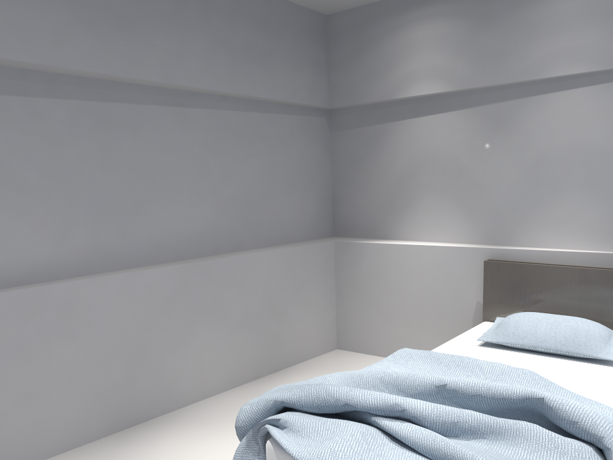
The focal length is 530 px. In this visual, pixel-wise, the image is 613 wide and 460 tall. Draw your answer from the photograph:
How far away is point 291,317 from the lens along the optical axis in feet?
13.1

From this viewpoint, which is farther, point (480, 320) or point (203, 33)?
point (480, 320)

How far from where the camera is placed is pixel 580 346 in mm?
2738

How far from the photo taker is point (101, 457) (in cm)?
274

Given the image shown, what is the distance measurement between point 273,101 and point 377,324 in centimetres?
190

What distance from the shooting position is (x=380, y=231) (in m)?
4.35

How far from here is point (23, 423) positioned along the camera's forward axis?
8.70ft

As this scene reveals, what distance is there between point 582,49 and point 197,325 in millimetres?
2931

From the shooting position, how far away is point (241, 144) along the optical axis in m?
3.82

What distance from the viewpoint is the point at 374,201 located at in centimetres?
437

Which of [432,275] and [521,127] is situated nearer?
[521,127]

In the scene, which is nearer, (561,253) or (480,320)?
(561,253)

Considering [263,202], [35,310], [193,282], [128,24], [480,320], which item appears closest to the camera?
[35,310]

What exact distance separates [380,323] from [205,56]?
2.34m

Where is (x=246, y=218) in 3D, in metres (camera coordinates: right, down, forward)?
(-0.44, -0.09, 3.89)

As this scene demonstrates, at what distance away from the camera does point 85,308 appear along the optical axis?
9.38 ft

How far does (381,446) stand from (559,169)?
94.1 inches

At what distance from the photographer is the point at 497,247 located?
366cm

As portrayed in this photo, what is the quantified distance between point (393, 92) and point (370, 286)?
1.51 m

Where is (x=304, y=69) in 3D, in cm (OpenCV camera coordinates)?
(-2, -126, 417)

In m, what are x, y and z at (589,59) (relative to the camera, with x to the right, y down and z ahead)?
(1.71, -1.03, 3.21)

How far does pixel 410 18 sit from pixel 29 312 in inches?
125

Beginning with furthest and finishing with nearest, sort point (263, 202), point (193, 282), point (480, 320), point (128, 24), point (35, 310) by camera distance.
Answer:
point (263, 202) → point (480, 320) → point (193, 282) → point (128, 24) → point (35, 310)
